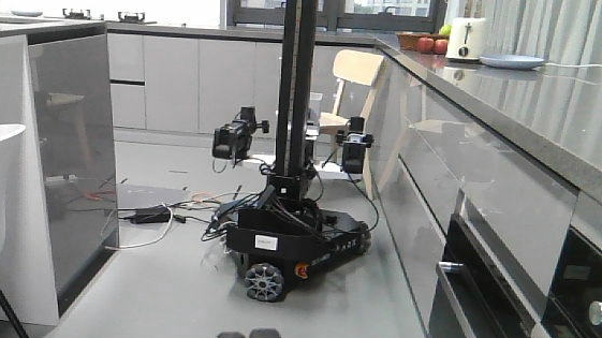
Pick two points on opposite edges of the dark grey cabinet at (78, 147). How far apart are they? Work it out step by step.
Physical span ≈ 87.3 cm
Opposite edges: (67, 40), (92, 276)
Span in pixels = √((92 − 67)² + (276 − 40)²) = 237 px
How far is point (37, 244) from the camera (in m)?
1.659
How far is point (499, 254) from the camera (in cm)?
107.3
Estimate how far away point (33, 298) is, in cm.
175.0
